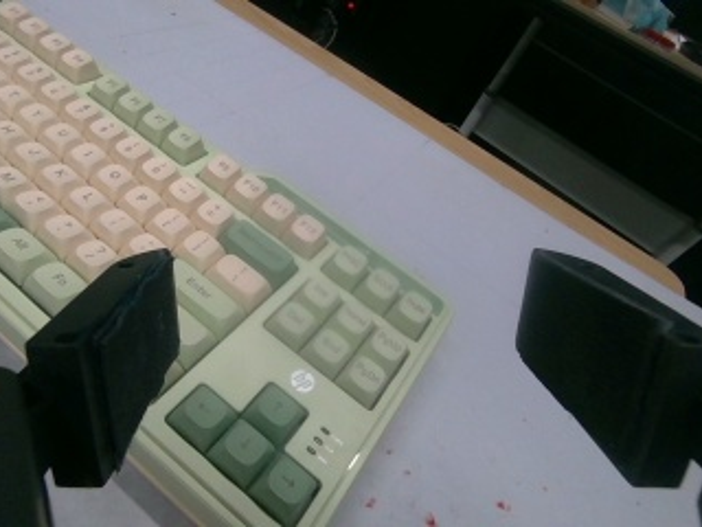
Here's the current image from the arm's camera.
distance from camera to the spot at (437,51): 1.67 metres
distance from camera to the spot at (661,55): 1.06 metres
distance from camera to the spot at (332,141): 0.39 metres
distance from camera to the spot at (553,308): 0.09 metres
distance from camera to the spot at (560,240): 0.42 metres
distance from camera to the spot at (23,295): 0.17 metres
